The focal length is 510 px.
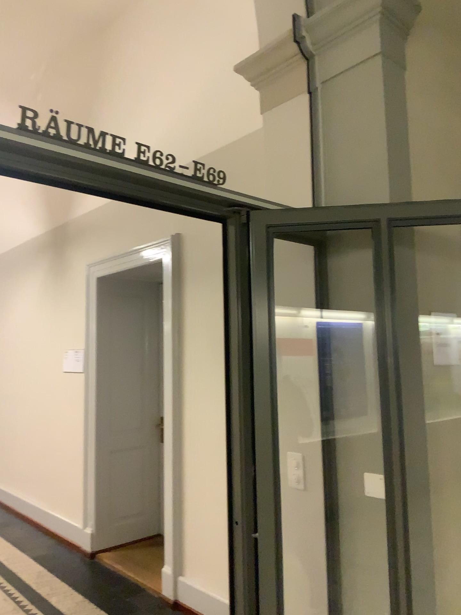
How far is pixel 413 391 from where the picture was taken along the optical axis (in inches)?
73.9

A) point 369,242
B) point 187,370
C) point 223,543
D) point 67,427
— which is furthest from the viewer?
point 67,427

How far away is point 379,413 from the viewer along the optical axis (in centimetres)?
167

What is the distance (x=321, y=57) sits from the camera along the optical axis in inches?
82.5

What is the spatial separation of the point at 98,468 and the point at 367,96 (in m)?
3.65

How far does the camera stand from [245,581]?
1586mm

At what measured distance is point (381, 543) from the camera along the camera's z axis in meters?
1.61

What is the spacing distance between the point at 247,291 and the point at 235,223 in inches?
9.7

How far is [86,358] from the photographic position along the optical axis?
4.46 meters

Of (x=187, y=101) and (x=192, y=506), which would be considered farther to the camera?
(x=187, y=101)

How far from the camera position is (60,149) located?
1.30 metres

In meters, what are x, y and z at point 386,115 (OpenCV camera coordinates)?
(0.59, -0.69, 1.91)

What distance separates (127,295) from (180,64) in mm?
1999

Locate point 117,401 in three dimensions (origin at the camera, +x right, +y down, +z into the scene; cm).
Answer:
(-99, 89, 453)

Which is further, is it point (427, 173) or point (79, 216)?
point (79, 216)

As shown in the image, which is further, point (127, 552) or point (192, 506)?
point (127, 552)

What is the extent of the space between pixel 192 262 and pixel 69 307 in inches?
68.4

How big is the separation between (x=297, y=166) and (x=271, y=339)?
940 mm

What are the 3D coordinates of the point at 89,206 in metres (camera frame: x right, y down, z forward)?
(-1.31, -0.88, 4.77)

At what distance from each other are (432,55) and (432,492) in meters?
1.83

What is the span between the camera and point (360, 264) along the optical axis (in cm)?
200

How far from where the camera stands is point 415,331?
1.90 meters

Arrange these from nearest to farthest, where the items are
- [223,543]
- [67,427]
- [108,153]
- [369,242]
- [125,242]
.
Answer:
[108,153]
[369,242]
[223,543]
[125,242]
[67,427]
